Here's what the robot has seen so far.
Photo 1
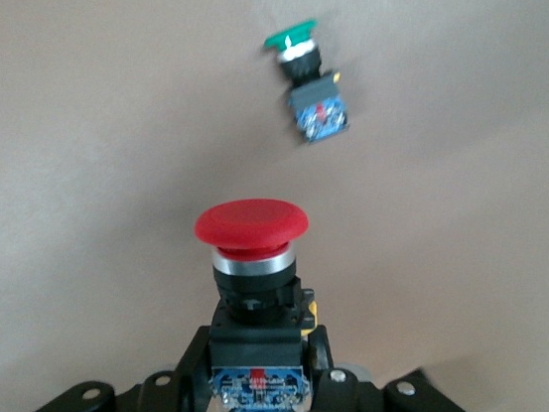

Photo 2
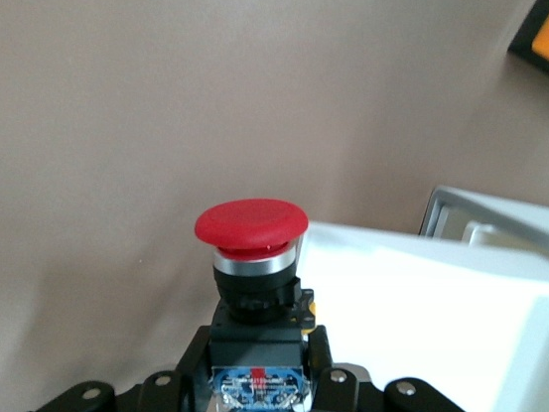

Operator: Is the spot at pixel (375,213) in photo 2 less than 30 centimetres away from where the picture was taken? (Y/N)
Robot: N
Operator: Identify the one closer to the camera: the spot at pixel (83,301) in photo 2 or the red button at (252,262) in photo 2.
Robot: the red button at (252,262) in photo 2
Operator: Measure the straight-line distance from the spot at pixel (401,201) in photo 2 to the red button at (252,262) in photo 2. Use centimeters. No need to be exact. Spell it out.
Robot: twenty-nine centimetres
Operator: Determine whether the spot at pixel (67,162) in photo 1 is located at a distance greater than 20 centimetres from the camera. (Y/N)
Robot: Y
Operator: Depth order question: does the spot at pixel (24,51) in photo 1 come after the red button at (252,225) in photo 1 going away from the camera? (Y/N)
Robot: Y
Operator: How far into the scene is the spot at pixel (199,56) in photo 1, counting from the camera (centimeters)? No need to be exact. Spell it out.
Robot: twenty-eight centimetres
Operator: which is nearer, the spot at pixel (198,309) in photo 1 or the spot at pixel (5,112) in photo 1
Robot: the spot at pixel (5,112) in photo 1
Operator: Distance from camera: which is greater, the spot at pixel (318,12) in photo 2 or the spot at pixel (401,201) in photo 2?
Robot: the spot at pixel (401,201) in photo 2
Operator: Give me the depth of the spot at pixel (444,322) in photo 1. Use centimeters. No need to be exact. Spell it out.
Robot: thirty-six centimetres
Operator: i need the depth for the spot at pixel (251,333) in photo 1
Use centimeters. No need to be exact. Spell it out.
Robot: thirteen centimetres
